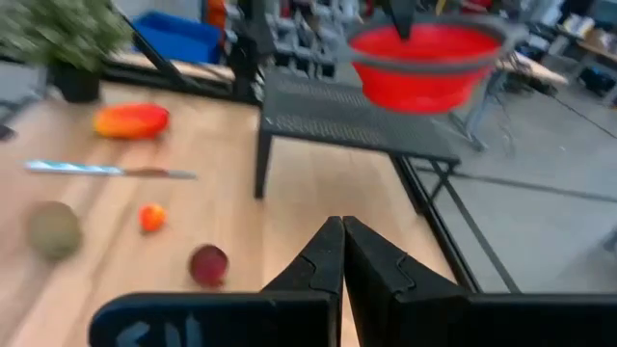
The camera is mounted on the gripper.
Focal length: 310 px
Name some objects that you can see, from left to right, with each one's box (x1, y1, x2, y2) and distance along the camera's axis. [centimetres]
- potted green plant: [0, 0, 130, 103], 47.6 cm
- knife: [25, 160, 197, 179], 44.2 cm
- brown kiwi: [27, 201, 83, 260], 33.8 cm
- blue plastic bin: [133, 12, 222, 64], 202.9 cm
- small orange-red fruit: [140, 204, 166, 232], 40.9 cm

